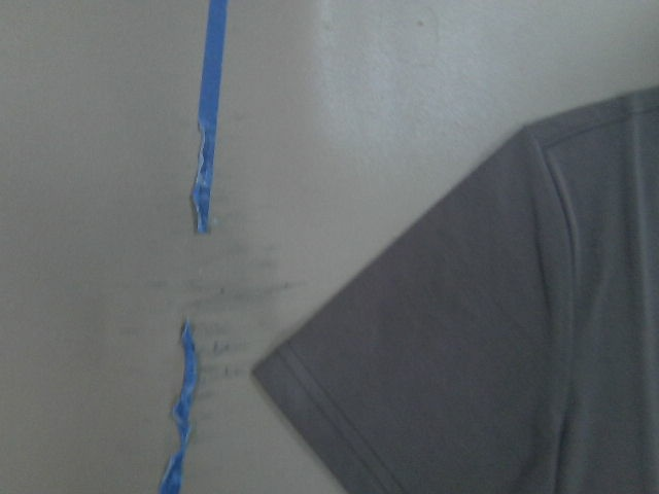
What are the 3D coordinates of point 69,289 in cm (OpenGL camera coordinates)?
(-12.5, -1.9, -22.9)

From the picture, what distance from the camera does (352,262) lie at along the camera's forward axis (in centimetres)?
26.1

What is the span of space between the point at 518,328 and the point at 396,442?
0.094m

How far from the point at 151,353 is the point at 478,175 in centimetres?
20.5

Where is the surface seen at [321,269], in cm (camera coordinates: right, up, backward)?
(-0.4, -1.0, -25.6)

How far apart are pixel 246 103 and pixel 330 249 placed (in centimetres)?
9.2

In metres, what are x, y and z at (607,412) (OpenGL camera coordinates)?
(0.160, -0.094, -0.276)

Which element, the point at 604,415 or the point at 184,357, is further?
the point at 604,415

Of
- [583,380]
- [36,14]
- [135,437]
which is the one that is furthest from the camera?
[583,380]

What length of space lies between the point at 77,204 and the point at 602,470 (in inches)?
12.50

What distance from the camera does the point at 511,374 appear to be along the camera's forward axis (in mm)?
268

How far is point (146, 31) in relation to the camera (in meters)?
0.256

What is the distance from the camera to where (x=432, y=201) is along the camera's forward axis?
277mm

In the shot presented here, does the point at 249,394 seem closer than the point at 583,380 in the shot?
Yes

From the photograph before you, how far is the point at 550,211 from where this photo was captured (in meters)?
0.290

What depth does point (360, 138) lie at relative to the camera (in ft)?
0.897

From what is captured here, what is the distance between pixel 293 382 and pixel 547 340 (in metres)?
0.147

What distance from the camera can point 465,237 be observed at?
277 mm

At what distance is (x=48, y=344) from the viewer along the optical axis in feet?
0.732

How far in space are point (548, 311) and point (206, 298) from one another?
193 millimetres

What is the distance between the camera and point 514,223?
11.20 inches

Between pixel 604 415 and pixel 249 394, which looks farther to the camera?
pixel 604 415

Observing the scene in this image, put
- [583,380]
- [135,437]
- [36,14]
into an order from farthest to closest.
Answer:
1. [583,380]
2. [36,14]
3. [135,437]
